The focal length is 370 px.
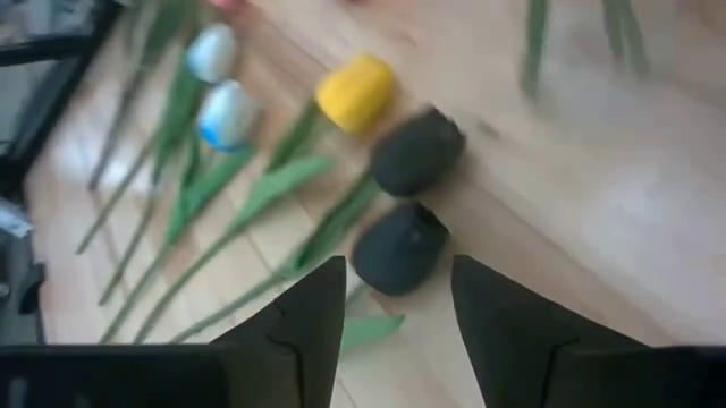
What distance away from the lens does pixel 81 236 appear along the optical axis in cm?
39.5

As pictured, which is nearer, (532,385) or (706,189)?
(532,385)

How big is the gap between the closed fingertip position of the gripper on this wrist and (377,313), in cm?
8.8

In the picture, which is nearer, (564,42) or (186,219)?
(564,42)

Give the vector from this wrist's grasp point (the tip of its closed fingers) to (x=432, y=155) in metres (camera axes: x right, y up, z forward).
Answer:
(0.020, 0.041, 0.055)

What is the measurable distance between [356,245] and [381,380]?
0.233 ft

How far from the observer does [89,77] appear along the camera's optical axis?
1.617 feet

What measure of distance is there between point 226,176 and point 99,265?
0.637ft

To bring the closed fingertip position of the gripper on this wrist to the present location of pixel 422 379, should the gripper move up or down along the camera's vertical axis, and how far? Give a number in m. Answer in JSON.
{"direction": "down", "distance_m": 0.062}

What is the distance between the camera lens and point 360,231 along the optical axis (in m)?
0.20

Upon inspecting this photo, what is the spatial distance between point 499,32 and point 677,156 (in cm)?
10.0

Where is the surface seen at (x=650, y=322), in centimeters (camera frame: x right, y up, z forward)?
(10.3, -4.2, 13.1)

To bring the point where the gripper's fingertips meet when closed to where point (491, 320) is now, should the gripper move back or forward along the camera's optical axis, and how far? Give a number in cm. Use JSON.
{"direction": "back", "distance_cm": 3.0}

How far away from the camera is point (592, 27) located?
16.4 centimetres

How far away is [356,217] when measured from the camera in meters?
0.21

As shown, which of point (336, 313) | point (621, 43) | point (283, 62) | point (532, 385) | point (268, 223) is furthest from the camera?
point (283, 62)

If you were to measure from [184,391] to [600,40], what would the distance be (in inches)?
7.78

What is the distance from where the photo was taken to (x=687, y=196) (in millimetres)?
133

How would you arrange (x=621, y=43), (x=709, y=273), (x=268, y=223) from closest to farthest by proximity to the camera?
(x=709, y=273)
(x=621, y=43)
(x=268, y=223)

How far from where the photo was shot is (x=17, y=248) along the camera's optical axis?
0.47 metres

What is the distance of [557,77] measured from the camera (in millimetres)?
167

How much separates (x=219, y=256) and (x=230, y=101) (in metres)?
0.11

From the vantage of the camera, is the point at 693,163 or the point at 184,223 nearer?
the point at 693,163

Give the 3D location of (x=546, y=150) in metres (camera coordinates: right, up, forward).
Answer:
(0.081, 0.025, 0.163)

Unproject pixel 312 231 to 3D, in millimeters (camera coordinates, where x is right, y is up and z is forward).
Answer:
(-31, -16, 224)

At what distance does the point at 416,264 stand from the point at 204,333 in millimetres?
181

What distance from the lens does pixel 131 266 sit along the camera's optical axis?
1.069 ft
